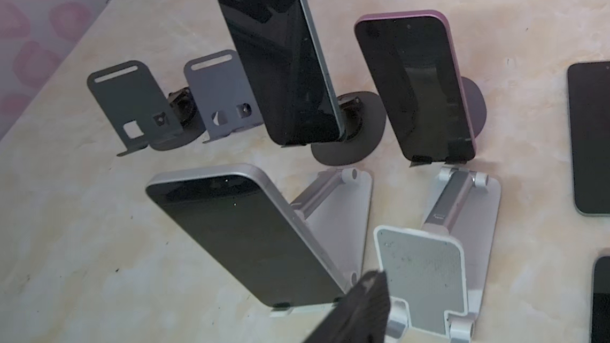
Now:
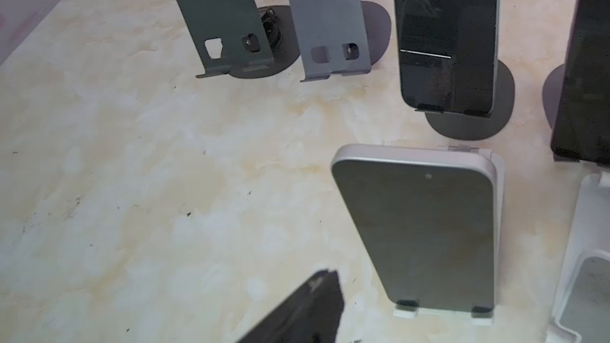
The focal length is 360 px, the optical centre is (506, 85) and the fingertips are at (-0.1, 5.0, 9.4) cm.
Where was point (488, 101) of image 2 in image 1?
[335, 127]
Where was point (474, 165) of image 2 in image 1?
[240, 170]
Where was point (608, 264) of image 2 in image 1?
[394, 233]
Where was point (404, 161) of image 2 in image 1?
[191, 179]
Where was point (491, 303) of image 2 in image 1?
[339, 289]
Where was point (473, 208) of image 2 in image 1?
[260, 207]
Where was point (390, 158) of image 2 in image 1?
[181, 178]
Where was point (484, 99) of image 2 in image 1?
[332, 126]
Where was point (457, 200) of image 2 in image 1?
[247, 203]
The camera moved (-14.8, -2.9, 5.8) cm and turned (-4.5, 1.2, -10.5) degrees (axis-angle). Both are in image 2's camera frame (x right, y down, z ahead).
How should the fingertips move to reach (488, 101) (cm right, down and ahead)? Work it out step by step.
In image 1: (335, 127)
Lens distortion: small
Corrected for the turn = (335, 127) rotated by (4.5, -1.2, 10.5) degrees = (324, 66)
Parallax in x = 324 - 488 = -164 px
Pixels from centre = 324 - 506 = -182 px
Depth = (focal length · move right - pixels from centre · move ahead) / parallax = (360 · (-14.8) - (-182) · 5.8) / (-164) = (-5328 - (-1055.6)) / (-164) = -4272.4 / (-164) = 26.1 cm
Right of the camera = (x - centre x) · depth / focal length = (488 - 506) · 26.1 / 360 = -1.3 cm
Down from the camera = (y - centre y) · depth / focal length = (101 - 85) · 26.1 / 360 = 1.2 cm
From the fingertips = (right, down, depth) - fingertips = (-1.3, 1.2, 26.1) - (-0.1, 5.0, 9.4) = (-1.2, -3.8, 16.7) cm
Would the fingertips close on that exact spot? no
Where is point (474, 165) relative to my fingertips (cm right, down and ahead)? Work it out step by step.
In image 1: (240, 170)
Lens distortion: small
Corrected for the turn = (240, 170) rotated by (4.5, -1.2, 10.5) degrees = (222, 91)
Parallax in x = 222 - 474 = -252 px
Pixels from centre = 222 - 506 = -284 px
Depth = (focal length · move right - pixels from centre · move ahead) / parallax = (360 · (-14.8) - (-284) · 5.8) / (-252) = (-5328 - (-1647.2)) / (-252) = -3680.8 / (-252) = 14.6 cm
Right of the camera ≈ -1.3 cm
Down from the camera ≈ 3.0 cm
From the fingertips = (right, down, depth) - fingertips = (-1.3, 3.0, 14.6) - (-0.1, 5.0, 9.4) = (-1.2, -2.0, 5.2) cm
Would the fingertips close on that exact spot? no
